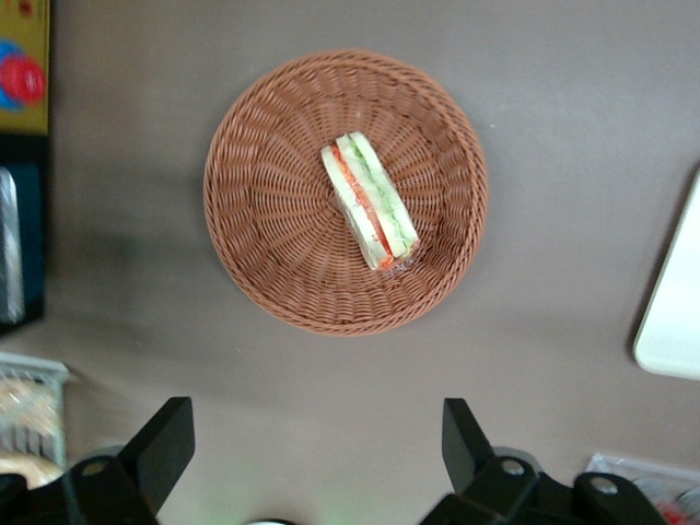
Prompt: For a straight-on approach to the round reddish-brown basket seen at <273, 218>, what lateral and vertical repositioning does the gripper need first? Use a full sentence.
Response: The lateral and vertical move bringing the gripper in line with the round reddish-brown basket seen at <273, 218> is 7.6 cm left and 5.5 cm up.

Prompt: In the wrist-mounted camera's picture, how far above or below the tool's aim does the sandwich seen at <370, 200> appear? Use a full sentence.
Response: For the arm to point straight at the sandwich seen at <370, 200>, its up/down shift in the gripper's own frame is 7.5 cm up.

